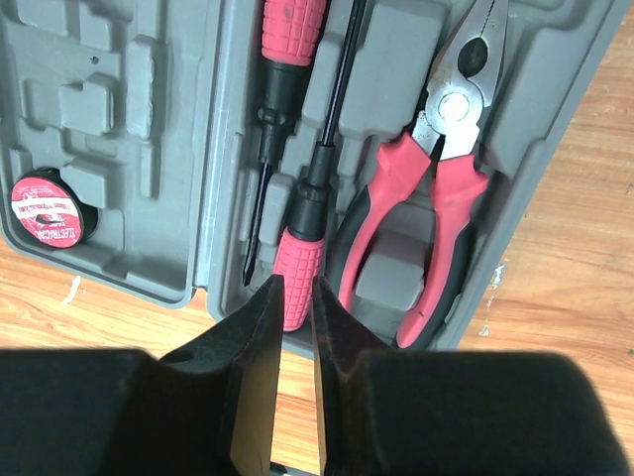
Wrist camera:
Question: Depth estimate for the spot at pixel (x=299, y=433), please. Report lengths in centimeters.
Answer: The range from the camera to the spot at pixel (x=299, y=433) is 25.6 cm.

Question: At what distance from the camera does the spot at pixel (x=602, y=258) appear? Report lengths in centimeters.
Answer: Seen from the camera, the spot at pixel (x=602, y=258) lies at a depth of 16.6 cm.

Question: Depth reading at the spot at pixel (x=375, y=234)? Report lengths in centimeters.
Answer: From where the picture was taken, the spot at pixel (x=375, y=234) is about 17.4 cm away.

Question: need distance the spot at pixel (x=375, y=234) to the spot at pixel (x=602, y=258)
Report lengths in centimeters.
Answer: As the crow flies, the spot at pixel (x=375, y=234) to the spot at pixel (x=602, y=258) is 9.9 cm.

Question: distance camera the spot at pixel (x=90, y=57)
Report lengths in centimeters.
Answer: Along the camera's viewing axis, the spot at pixel (x=90, y=57) is 17.5 cm out.

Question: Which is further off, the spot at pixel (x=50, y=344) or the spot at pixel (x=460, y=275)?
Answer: Of the spot at pixel (x=50, y=344) and the spot at pixel (x=460, y=275), the one sitting further away is the spot at pixel (x=50, y=344).

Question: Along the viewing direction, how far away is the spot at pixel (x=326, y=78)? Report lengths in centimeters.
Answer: The camera is separated from the spot at pixel (x=326, y=78) by 14.8 cm.

